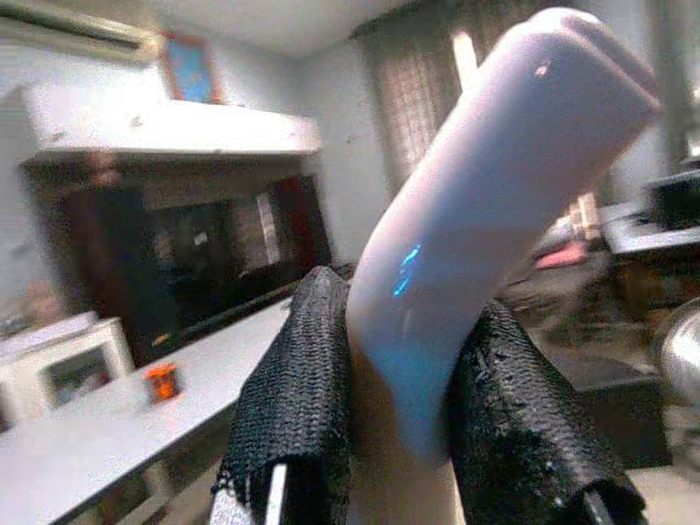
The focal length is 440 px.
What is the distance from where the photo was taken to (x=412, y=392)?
0.071m

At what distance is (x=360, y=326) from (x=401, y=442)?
2.1 centimetres

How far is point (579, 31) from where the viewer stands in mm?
63

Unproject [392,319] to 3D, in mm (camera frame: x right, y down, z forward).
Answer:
(6, 9, 69)

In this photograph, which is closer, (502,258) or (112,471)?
(502,258)

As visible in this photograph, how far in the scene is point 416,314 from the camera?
0.221 ft

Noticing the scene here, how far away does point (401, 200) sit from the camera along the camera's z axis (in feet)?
0.234

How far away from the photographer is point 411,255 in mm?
67

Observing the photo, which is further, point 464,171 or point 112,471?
point 112,471

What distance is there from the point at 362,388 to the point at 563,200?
0.043m

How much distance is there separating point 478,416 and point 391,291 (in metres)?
0.021

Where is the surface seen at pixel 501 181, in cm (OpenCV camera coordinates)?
(2.2, -1.1, 6.3)

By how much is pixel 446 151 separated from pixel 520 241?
0.056 feet

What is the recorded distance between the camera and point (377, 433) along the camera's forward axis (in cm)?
7.5

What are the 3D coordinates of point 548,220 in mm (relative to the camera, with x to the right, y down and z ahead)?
(30, -6, 66)

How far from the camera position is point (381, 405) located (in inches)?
2.89

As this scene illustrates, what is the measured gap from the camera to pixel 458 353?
0.070 m

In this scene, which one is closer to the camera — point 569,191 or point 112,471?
point 569,191

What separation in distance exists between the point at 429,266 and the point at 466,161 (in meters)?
0.016

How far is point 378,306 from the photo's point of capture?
0.229ft
